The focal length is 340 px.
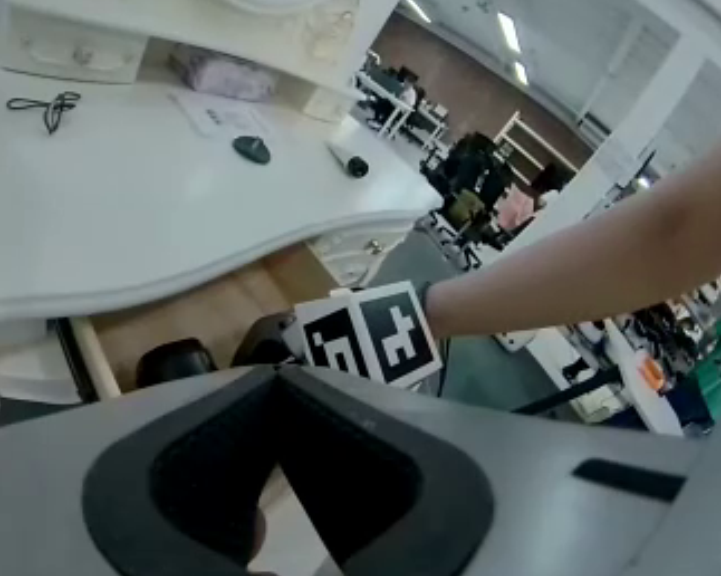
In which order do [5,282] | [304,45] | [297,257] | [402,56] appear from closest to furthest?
[5,282] < [297,257] < [304,45] < [402,56]

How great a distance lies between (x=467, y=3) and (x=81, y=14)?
4828 millimetres

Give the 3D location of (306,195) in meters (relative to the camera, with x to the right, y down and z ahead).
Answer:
(-0.066, -0.118, 0.418)

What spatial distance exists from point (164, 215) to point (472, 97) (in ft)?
16.910

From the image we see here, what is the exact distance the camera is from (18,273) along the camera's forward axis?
137 millimetres

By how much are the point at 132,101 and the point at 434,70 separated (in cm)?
500.0

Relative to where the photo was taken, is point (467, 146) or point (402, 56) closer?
point (467, 146)

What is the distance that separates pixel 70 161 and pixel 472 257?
3.792 meters

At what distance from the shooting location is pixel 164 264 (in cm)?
22.0

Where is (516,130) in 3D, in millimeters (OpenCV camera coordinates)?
(2412, -2177, 4646)

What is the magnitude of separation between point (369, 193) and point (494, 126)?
4.827 metres

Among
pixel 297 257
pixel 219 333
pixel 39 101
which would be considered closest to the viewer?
pixel 39 101

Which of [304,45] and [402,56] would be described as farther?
[402,56]

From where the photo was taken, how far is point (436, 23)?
3856 millimetres

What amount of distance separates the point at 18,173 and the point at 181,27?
0.966 feet

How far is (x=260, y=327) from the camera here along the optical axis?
318 millimetres

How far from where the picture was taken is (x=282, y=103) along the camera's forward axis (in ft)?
1.925

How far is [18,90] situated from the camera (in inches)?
7.23

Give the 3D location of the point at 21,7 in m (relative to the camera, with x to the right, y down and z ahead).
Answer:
(-0.315, -0.260, 0.141)

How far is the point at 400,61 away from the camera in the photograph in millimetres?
4194

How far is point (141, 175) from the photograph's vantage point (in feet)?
0.815

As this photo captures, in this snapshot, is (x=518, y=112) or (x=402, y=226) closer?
(x=402, y=226)

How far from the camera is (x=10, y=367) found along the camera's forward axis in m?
0.204
